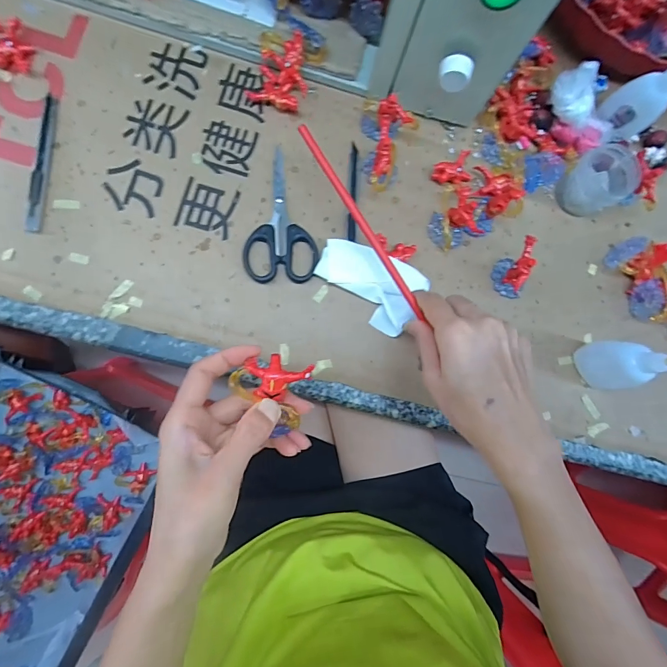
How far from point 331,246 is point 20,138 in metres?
0.29

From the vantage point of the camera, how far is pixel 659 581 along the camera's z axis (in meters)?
0.92

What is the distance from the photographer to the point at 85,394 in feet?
1.52

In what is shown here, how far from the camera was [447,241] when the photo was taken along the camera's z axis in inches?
14.25

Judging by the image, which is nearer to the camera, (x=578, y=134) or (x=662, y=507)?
(x=578, y=134)

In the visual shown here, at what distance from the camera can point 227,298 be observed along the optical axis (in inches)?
13.46

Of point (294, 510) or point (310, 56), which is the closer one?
point (310, 56)

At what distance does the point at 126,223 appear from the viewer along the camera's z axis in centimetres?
34.0

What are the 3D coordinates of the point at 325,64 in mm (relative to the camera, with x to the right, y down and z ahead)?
(-8, -256, 367)

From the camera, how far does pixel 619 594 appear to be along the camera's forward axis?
0.870 feet

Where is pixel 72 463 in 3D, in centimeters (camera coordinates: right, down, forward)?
(-35.3, 17.5, 52.2)

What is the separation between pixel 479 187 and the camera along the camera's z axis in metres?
0.38

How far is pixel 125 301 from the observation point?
333 millimetres

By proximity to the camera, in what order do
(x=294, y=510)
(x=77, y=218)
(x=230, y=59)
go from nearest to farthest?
(x=77, y=218)
(x=230, y=59)
(x=294, y=510)

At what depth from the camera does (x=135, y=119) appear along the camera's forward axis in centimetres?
35.5

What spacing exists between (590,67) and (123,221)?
0.44m

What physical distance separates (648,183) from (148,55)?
49.2cm

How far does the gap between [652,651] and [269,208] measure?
441mm

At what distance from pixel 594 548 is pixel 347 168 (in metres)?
0.36

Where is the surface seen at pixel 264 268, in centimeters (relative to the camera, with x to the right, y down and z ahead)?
(-6.1, -5.8, 34.5)

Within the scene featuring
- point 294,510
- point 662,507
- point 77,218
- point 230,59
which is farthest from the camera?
point 662,507

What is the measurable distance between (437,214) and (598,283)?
18.0 cm

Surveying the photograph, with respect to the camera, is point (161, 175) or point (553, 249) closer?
point (161, 175)
